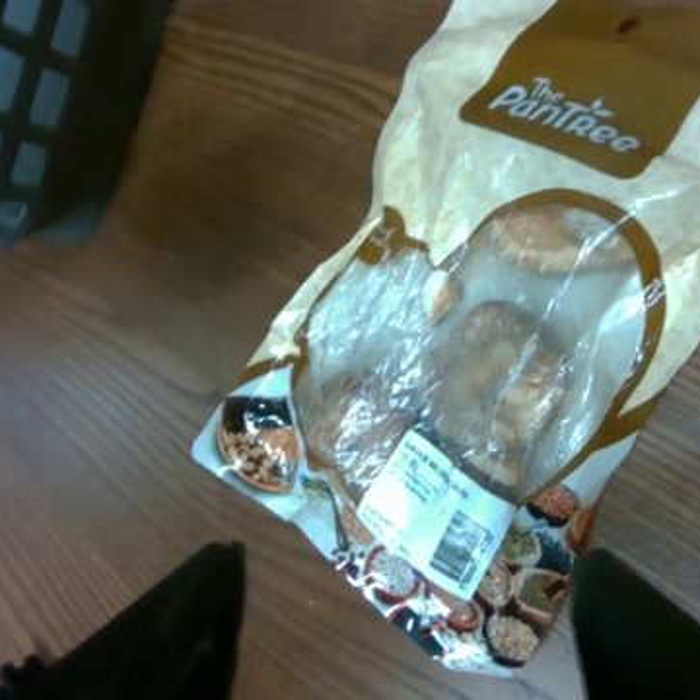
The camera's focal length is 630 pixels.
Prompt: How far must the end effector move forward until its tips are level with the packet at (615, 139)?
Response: 5.0 in.

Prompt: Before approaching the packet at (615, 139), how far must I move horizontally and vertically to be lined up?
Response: Right 2.4 in / up 2.0 in.

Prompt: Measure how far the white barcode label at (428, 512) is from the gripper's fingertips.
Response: 4.6 in.

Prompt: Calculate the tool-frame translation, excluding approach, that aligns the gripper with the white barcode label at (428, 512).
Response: Right 0.2 in / down 2.6 in.

